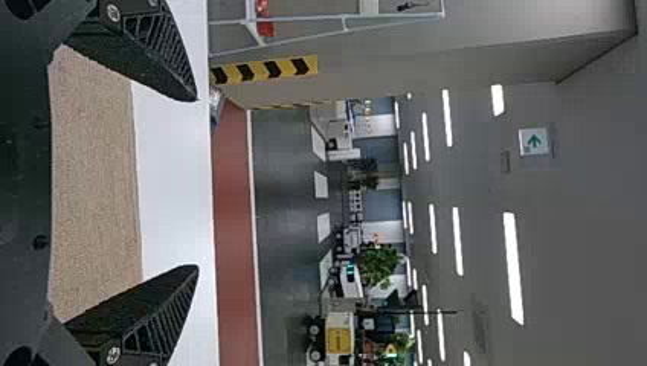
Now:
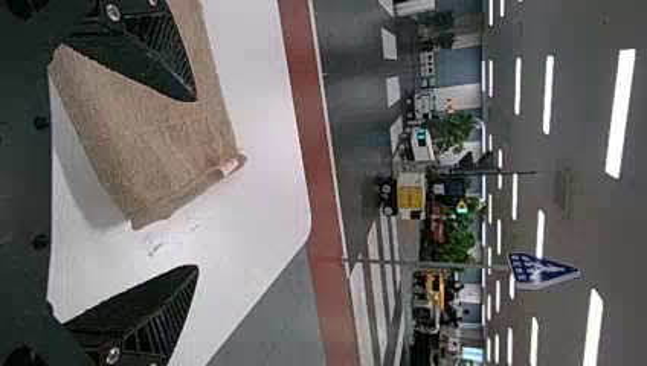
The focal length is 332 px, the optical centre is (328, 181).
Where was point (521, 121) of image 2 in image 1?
[438, 261]
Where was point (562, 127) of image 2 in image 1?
[472, 270]
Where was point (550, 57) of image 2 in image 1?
[455, 208]
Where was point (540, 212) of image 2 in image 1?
[466, 354]
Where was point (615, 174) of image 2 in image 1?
[520, 321]
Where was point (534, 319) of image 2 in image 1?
out of view
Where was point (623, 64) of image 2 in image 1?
[507, 225]
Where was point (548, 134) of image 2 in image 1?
[462, 276]
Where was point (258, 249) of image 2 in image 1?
out of view
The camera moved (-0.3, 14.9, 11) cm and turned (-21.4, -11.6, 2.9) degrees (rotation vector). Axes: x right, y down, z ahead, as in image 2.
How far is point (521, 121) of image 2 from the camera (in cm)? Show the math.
Same point in image 1: (438, 261)
Lens distortion: small
Corrected for the turn = (438, 261) rotated by (21.4, 11.6, -2.9) degrees = (518, 128)
Parallax in y = 128 - 121 = 7 px, too small to triangulate
Depth by eye ≈ 735.5 cm
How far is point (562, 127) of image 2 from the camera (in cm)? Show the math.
Same point in image 1: (472, 270)
Lens distortion: small
Corrected for the turn = (472, 270) rotated by (21.4, 11.6, -2.9) degrees = (558, 136)
Parallax in y = 136 - 127 = 9 px, too small to triangulate
Depth by eye ≈ 485.1 cm
